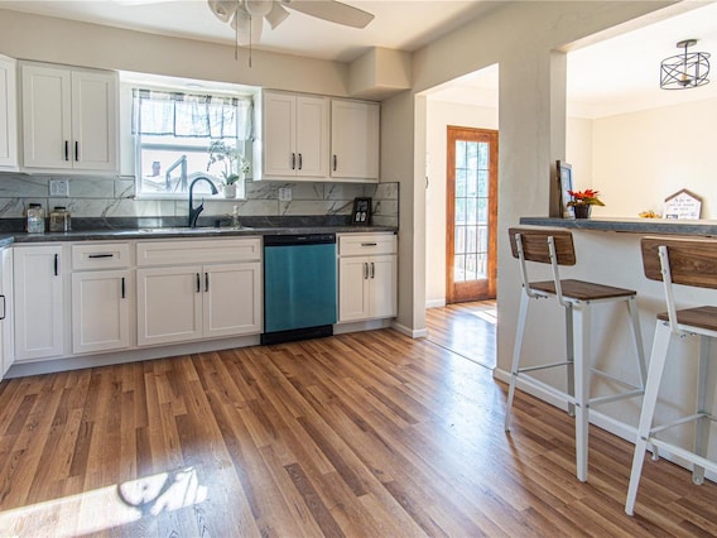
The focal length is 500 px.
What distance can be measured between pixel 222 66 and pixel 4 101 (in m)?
1.52

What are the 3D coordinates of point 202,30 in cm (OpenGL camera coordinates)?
(-115, 176, -368)

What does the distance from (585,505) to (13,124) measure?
3.92 metres

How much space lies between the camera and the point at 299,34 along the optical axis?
3.76 m

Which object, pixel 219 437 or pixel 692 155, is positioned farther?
pixel 692 155

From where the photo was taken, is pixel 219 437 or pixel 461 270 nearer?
pixel 219 437

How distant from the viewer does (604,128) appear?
6661 millimetres

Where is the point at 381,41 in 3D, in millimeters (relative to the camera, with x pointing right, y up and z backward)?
(184, 1785, -3879)

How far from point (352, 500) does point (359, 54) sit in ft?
11.7

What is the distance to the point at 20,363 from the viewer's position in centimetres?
325

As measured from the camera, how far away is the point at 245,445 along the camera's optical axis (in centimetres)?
236

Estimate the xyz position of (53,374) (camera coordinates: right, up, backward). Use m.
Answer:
(-2.05, -0.71, -3.36)

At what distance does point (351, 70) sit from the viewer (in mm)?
4407

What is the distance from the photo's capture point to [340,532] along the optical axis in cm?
173

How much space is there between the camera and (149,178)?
4147mm

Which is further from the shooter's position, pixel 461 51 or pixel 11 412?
pixel 461 51

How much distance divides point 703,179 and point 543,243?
4.49 metres

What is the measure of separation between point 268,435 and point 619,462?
5.35ft

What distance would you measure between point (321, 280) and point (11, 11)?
111 inches

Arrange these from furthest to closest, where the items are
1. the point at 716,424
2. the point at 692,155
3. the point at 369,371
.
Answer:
the point at 692,155 → the point at 369,371 → the point at 716,424

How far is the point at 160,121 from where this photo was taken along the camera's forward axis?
4.13 meters

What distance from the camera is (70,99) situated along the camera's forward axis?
3500 millimetres

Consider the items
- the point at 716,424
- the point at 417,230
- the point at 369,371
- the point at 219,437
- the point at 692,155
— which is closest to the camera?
the point at 716,424
